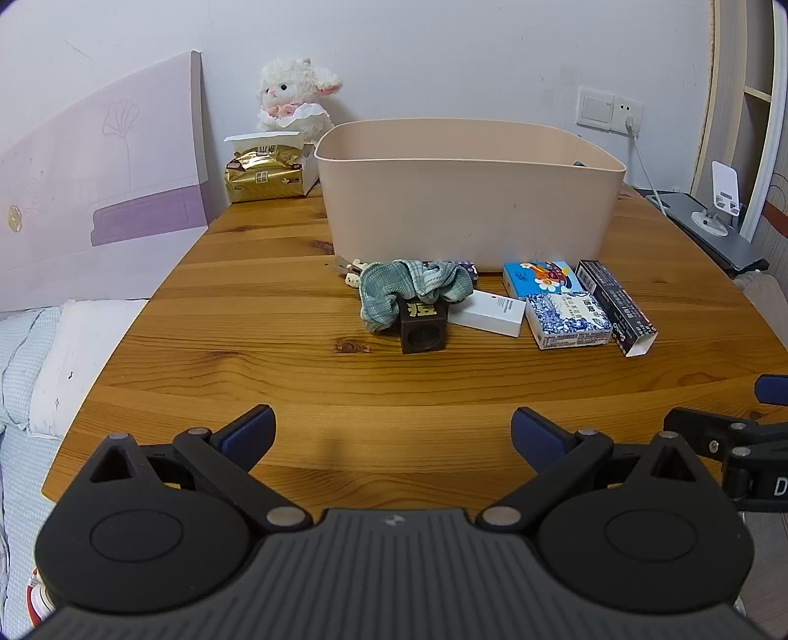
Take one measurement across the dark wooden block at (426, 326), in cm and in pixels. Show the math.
True size ≈ 3.5 cm
Edges: (398, 326), (447, 327)
Apparent size = √((447 − 398)² + (327 − 326)²) = 49 px
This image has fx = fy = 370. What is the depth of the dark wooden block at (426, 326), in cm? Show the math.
Depth = focal length × true size ÷ apparent size = 370 × 3.5 ÷ 49 = 26.4 cm
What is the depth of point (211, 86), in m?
0.589
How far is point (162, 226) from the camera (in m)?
0.677
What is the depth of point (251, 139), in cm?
49.3
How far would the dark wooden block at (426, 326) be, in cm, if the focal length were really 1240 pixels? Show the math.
Depth = focal length × true size ÷ apparent size = 1240 × 3.5 ÷ 49 = 88.6 cm
